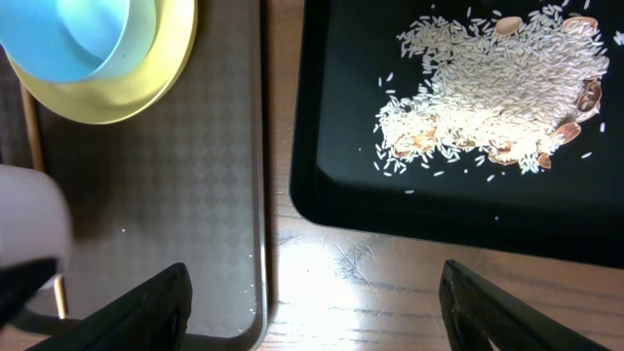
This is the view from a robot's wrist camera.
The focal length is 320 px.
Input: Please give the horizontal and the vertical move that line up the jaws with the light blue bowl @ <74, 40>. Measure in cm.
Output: 20.6 to the left / 6.4 up
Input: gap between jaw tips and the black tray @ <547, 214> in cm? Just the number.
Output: 21.4
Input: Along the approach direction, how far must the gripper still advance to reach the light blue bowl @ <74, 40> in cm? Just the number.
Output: 22.3
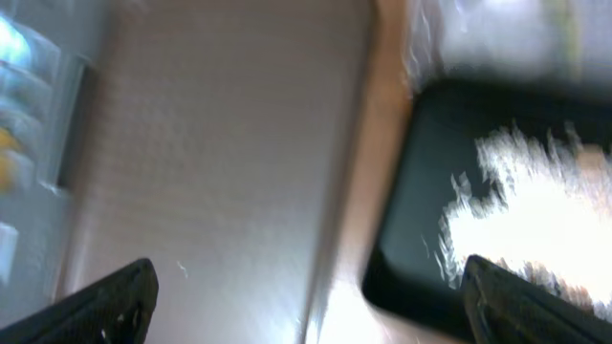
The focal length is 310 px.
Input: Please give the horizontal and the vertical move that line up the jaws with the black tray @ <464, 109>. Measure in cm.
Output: 12.8 to the right / 1.3 up
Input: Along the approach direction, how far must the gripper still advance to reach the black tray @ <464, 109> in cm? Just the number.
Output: 17.5
